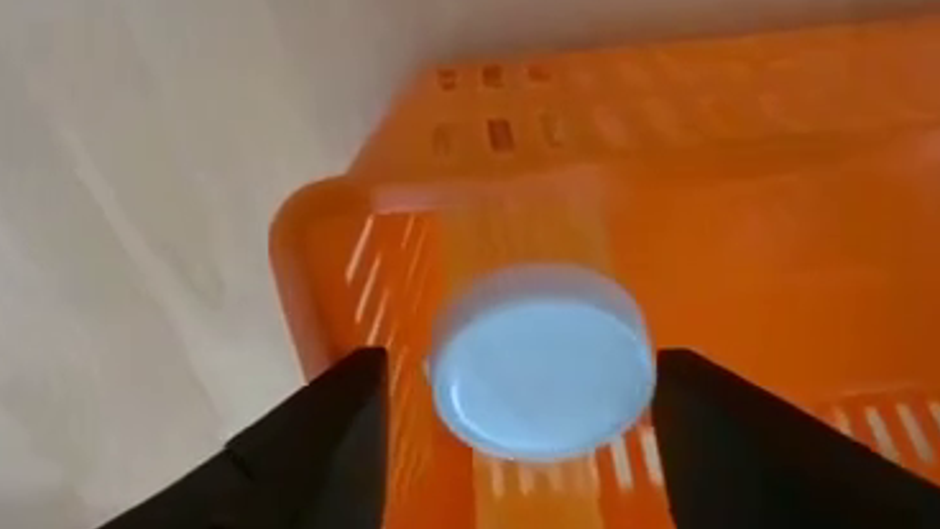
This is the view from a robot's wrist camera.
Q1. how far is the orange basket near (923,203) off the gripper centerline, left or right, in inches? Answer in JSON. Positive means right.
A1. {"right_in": 3.2}

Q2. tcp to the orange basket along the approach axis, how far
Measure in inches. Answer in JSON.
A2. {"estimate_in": 2.1}

